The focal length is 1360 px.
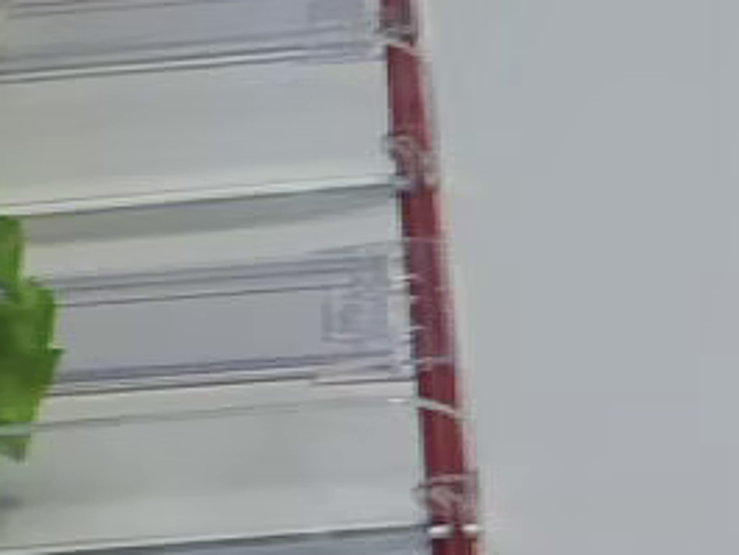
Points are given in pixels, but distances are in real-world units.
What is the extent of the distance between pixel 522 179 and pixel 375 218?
0.141 feet

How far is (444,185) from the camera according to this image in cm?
37.8

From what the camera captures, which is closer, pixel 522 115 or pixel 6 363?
pixel 6 363

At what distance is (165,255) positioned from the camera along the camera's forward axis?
0.368 meters

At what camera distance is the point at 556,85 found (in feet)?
1.309

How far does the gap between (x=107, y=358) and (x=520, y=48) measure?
156 millimetres

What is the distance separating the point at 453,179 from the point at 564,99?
44 millimetres

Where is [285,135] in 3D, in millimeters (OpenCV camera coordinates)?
(-24, -41, 393)

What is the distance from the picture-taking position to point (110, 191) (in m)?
0.383

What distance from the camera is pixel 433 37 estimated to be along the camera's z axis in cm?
41.4

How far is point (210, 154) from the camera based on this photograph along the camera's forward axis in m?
0.390

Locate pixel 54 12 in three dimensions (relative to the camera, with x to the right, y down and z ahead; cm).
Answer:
(-10.0, -8.4, 43.0)

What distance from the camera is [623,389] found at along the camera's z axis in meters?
0.335

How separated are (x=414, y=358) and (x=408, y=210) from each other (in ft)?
0.160

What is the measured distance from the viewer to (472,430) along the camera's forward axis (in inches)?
13.00

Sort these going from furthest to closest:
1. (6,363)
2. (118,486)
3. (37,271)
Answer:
(37,271), (118,486), (6,363)

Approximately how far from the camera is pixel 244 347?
0.349 m

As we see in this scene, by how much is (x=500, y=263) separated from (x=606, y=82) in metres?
0.074

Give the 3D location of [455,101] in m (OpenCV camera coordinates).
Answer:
(0.025, -0.051, 0.398)

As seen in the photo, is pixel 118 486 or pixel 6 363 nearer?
pixel 6 363

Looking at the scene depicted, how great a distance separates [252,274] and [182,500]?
2.67 inches

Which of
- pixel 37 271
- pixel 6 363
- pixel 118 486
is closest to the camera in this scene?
pixel 6 363

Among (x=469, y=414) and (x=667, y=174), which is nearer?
(x=469, y=414)
